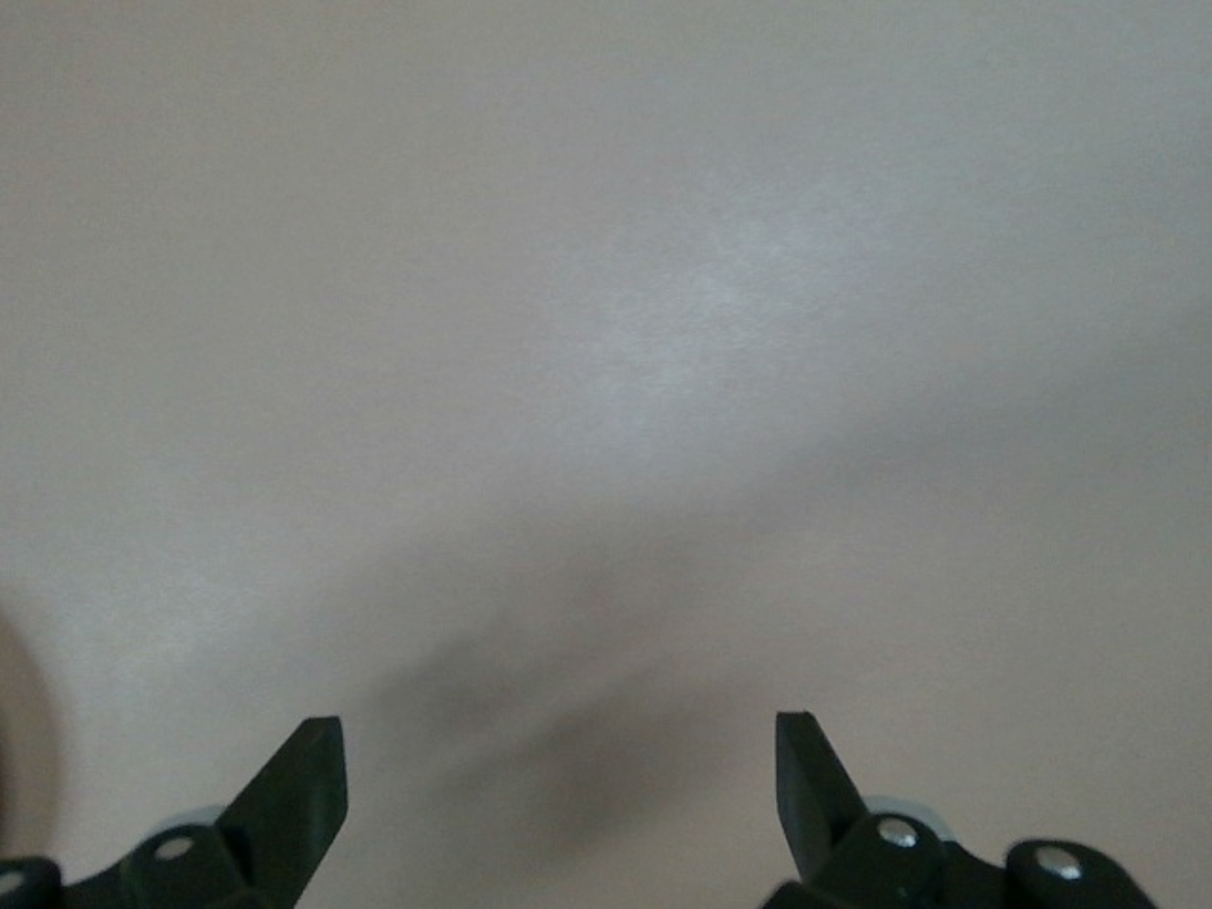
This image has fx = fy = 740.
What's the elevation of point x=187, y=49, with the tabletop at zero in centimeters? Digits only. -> 0.0
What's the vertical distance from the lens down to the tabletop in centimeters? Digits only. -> 29.6
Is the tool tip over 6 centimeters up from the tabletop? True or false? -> True.
